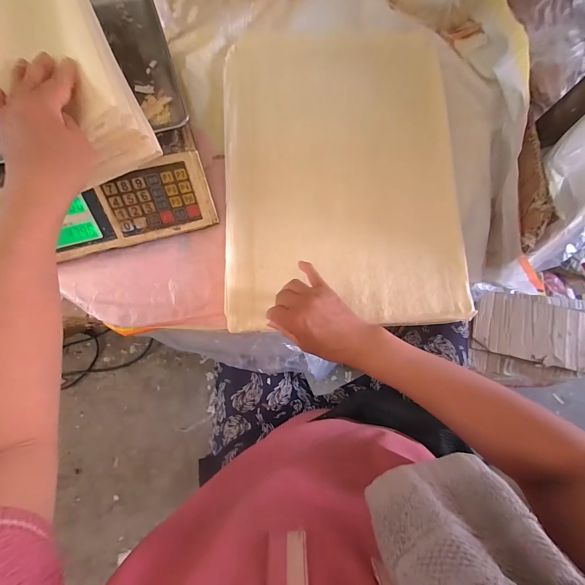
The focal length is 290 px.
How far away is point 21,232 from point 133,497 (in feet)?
2.851

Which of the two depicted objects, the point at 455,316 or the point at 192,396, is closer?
the point at 455,316

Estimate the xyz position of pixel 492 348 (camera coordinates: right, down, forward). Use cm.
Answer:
(58.4, 16.2, 83.6)

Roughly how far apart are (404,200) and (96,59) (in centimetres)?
39.8

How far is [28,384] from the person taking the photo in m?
0.218

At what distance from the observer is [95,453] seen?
32.09 inches

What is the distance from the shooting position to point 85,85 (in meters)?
0.273

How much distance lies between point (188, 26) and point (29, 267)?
512mm

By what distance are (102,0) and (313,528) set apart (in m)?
0.637

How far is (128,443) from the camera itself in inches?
32.47

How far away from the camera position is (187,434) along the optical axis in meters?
0.848

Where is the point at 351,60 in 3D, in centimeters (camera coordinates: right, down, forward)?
(10.0, -39.4, 48.6)

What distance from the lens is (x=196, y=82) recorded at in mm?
471

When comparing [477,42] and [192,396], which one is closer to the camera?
[477,42]

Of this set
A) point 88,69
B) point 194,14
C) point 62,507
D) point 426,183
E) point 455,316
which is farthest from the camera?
point 62,507

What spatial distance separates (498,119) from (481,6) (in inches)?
8.46

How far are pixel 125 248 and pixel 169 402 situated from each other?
61.5cm

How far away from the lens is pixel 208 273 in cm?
41.2

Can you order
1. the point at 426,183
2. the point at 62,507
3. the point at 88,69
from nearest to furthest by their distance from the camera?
the point at 88,69 < the point at 426,183 < the point at 62,507

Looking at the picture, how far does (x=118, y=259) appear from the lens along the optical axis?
40.4cm

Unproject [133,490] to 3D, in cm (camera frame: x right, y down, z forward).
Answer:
(-44.3, 55.4, 80.1)

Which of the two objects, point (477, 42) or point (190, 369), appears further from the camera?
point (190, 369)

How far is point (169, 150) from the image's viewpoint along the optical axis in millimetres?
368
